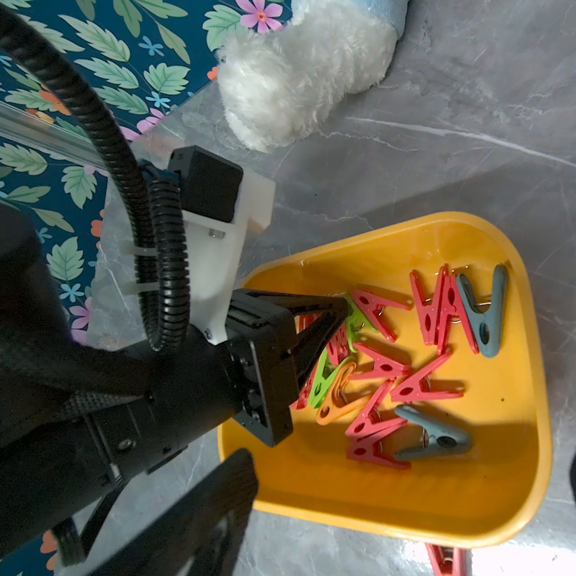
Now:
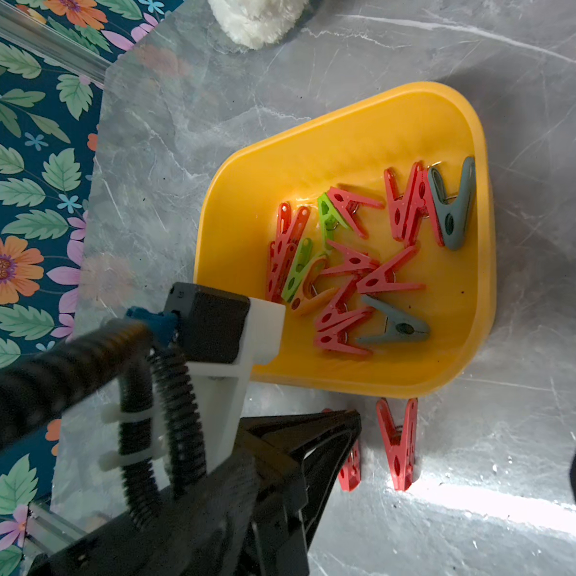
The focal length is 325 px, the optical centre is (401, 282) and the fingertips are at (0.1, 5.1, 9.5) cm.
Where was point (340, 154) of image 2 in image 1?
[363, 261]
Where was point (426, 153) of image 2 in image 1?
[451, 257]
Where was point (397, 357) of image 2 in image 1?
[440, 470]
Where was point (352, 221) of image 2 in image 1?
[379, 323]
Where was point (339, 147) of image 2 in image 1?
[363, 257]
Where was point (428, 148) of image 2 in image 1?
[454, 254]
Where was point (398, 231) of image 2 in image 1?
[430, 337]
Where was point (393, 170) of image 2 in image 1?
[417, 272]
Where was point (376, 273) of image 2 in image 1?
[410, 381]
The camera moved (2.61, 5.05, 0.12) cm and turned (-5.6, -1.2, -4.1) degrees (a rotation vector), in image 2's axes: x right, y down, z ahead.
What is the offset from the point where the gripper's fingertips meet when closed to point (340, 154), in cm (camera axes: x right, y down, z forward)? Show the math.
Same point in image 1: (363, 261)
Lens distortion: small, but non-square pixels can throw off triangulation
Estimated depth ≈ 24.8 cm
Right of the camera ≈ -4.7 cm
Down from the camera ≈ -9.1 cm
From the fingertips = (right, down, depth) - fingertips = (-4.7, -9.1, 24.8) - (0.1, 5.1, 9.5) = (-4.8, -14.2, 15.3) cm
Between the fingers? no
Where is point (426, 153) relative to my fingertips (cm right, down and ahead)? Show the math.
Same point in image 1: (451, 257)
Lens distortion: small, but non-square pixels can throw off triangulation
Estimated depth ≈ 23.3 cm
Right of the camera ≈ 1.7 cm
Down from the camera ≈ -8.7 cm
From the fingertips = (right, down, depth) - fingertips = (1.7, -8.7, 23.3) - (0.1, 5.1, 9.5) = (1.6, -13.8, 13.8) cm
Between the fingers? no
